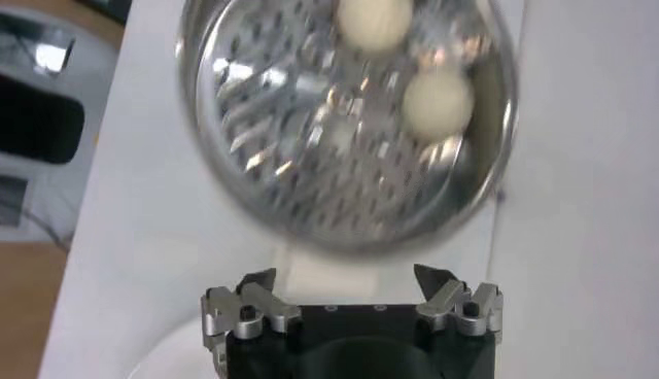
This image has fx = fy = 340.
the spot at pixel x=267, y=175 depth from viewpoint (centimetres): 32.0
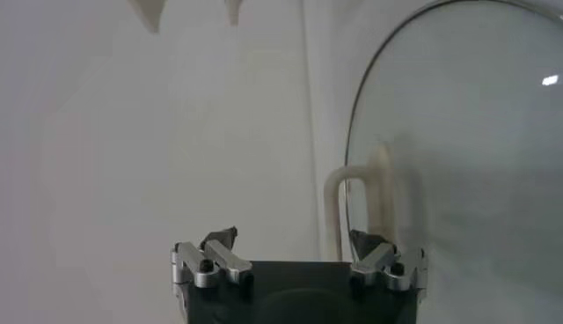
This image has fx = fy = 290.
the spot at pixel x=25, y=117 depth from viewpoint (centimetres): 47.2
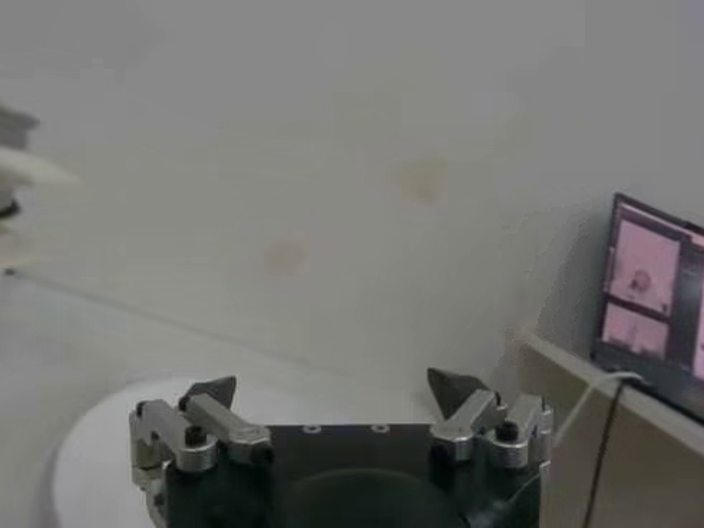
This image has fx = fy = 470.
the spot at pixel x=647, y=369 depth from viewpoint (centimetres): 70.1
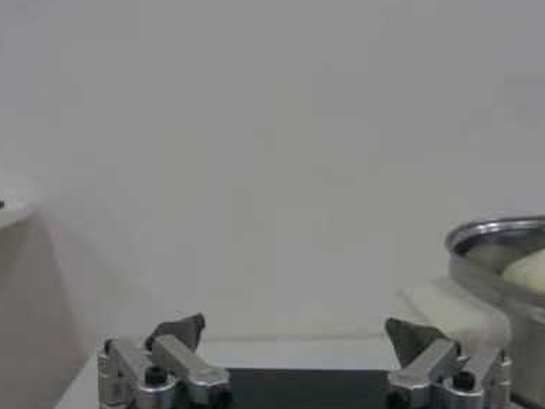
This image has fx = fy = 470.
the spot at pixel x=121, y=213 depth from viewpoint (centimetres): 64.9
